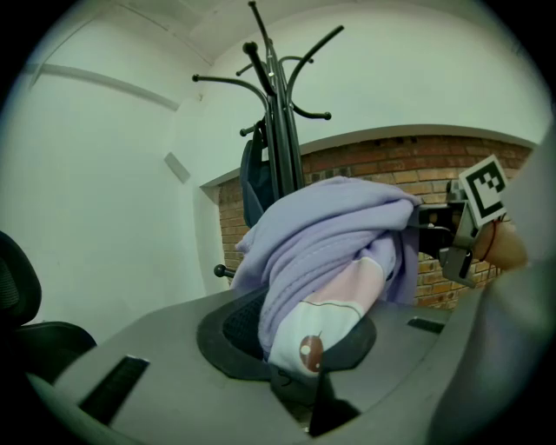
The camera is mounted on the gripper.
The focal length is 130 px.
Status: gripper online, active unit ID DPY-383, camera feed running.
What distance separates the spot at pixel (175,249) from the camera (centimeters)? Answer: 71.4 cm.
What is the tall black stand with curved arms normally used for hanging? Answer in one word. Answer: Coats
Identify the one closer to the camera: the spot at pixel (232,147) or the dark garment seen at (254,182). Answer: The dark garment seen at (254,182).
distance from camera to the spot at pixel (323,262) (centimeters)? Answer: 7.8 cm.
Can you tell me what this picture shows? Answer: A gripper device with a square black-and-white marker is by a bunched lilac cloth with a pale printed section, in a room with a coat stand, white walls and a patch of brick.
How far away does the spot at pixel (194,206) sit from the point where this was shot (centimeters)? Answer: 78.7 cm.
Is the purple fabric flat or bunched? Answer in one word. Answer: Bunched
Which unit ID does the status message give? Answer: The active unit ID is DPY-383.
